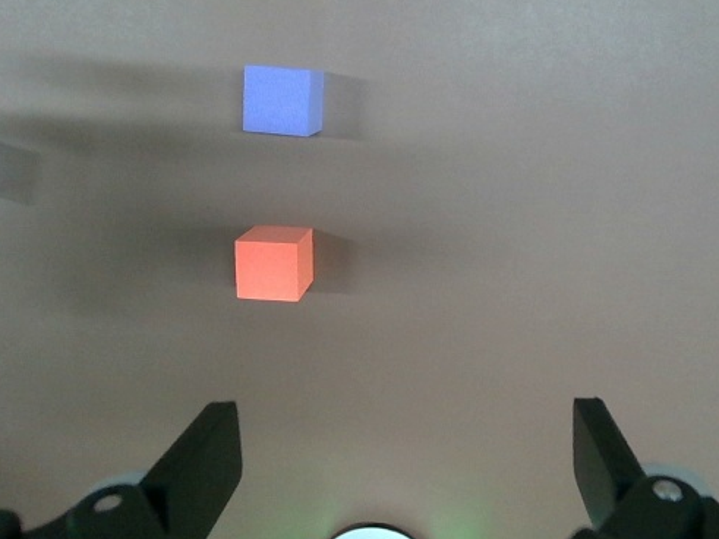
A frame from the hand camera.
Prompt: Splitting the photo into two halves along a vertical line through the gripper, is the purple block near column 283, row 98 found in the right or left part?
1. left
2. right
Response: 1

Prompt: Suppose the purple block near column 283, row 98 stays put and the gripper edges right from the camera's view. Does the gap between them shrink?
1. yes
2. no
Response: 2

